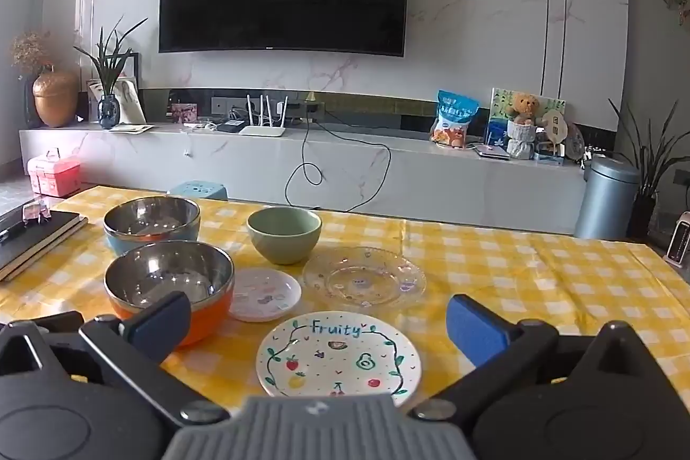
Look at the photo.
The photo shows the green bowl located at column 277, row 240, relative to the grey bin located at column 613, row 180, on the left.
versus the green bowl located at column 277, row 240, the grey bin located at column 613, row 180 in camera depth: farther
